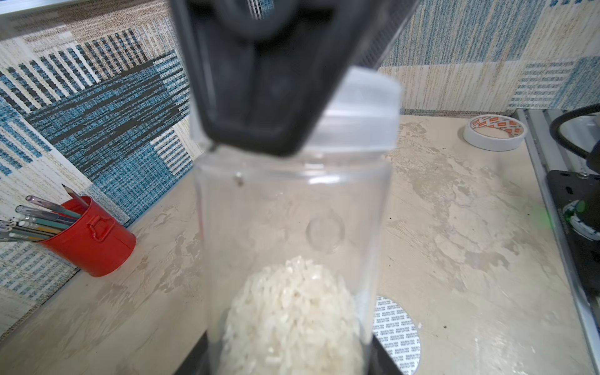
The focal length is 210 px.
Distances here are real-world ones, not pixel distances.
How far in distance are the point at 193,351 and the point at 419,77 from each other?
2.160ft

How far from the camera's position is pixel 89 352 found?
0.304 metres

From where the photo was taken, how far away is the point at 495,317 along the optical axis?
239mm

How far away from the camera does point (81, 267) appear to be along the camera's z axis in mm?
375

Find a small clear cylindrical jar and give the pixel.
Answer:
[291,211]

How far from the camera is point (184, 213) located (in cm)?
44.5

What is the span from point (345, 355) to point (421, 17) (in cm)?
61.9

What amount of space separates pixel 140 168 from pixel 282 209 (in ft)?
1.890

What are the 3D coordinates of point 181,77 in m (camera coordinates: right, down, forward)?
(-0.286, -0.259, 0.554)

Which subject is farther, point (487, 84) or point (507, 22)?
point (487, 84)

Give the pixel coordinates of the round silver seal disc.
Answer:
(395, 331)

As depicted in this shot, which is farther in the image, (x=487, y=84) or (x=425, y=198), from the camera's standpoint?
(x=487, y=84)

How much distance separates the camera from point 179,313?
314 millimetres

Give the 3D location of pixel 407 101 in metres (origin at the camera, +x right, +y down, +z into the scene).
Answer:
(0.324, -0.209, 0.578)

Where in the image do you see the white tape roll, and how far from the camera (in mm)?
(493,132), 433 mm

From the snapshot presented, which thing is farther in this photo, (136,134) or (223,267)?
(136,134)

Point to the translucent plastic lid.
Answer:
(357,120)

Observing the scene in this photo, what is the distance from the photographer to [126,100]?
46.4 cm

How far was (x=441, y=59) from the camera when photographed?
0.491 meters

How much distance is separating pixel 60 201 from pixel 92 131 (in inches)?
5.52

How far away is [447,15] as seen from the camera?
17.30 inches
